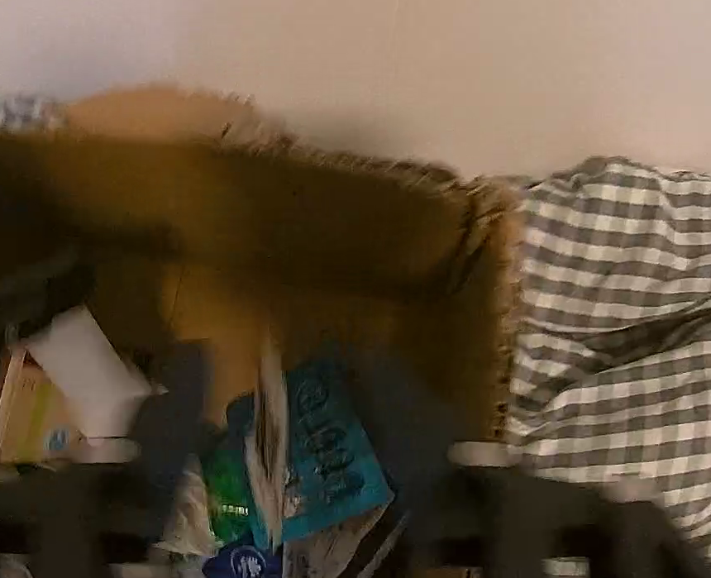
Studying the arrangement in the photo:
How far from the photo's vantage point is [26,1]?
0.881ft

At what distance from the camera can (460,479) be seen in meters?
0.086

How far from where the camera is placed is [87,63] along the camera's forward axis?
1.037 feet

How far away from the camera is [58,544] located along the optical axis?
5.9cm
